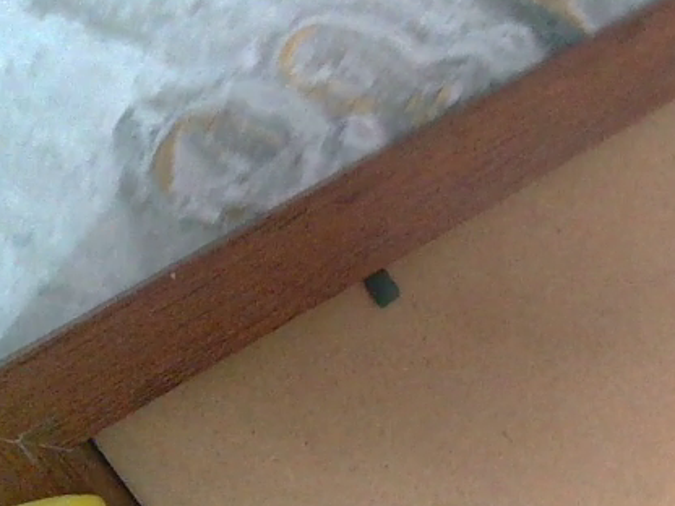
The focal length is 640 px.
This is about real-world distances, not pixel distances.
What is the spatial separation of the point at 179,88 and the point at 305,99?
2.0 centimetres

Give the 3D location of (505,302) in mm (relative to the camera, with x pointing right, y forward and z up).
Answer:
(31, 115, -9)

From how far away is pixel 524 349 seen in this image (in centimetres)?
11.7

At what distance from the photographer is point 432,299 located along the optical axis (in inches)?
4.47

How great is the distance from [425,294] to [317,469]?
3.7 centimetres

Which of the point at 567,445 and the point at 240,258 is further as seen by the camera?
the point at 567,445

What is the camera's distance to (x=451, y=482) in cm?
11.8

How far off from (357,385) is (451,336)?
0.019 meters

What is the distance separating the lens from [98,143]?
4.14 inches

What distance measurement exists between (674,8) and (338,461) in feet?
0.323

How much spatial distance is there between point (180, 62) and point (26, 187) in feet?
0.100

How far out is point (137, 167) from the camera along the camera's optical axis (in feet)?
0.348

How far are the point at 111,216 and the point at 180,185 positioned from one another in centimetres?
1.2

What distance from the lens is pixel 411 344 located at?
11.4 centimetres

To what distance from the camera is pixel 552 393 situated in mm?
119

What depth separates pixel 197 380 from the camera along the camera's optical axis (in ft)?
0.359

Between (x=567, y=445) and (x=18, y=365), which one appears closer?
(x=18, y=365)

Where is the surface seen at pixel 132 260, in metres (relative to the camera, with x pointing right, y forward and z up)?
(-0.033, 0.108, -0.001)

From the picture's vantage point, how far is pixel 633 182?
116mm

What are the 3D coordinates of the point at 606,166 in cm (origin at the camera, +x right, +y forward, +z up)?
(5.0, 11.4, 1.6)

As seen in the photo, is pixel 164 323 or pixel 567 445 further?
pixel 567 445
